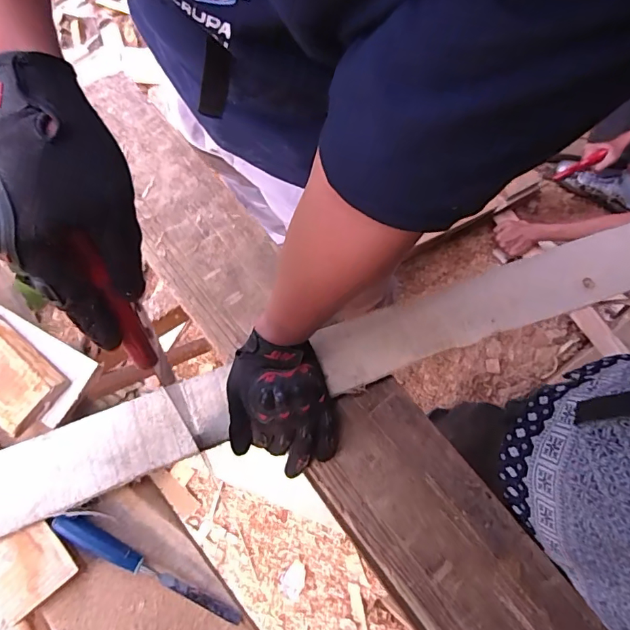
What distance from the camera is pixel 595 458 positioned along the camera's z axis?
48.2 cm

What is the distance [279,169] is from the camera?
539 mm

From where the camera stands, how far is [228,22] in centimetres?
31.4

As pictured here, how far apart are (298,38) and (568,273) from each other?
1.691 ft

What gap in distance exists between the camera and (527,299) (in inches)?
25.68

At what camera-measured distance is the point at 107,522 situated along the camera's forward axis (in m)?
0.528

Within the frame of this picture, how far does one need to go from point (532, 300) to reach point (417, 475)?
27.5cm

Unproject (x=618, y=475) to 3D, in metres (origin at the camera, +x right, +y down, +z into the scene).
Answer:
(0.269, 0.143, 0.458)

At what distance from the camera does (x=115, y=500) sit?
0.538 meters

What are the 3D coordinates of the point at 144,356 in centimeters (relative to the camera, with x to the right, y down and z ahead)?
(-13.0, 3.1, 35.0)

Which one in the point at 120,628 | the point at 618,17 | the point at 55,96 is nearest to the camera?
the point at 618,17

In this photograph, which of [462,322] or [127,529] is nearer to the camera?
[127,529]

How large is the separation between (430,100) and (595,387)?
41.5cm

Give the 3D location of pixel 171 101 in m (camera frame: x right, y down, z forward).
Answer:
(-0.377, -0.553, 1.195)

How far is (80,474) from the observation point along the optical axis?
20.45 inches

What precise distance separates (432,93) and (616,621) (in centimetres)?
53.6

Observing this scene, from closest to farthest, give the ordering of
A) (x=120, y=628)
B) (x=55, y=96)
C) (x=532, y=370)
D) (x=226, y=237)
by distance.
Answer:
(x=55, y=96) < (x=120, y=628) < (x=226, y=237) < (x=532, y=370)

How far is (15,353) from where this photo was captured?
54.4 cm

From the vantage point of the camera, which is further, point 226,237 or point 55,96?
point 226,237

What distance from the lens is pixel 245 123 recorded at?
507 millimetres

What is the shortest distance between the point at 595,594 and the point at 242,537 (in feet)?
3.138

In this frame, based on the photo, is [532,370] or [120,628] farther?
[532,370]

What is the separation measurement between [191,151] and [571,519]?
650mm
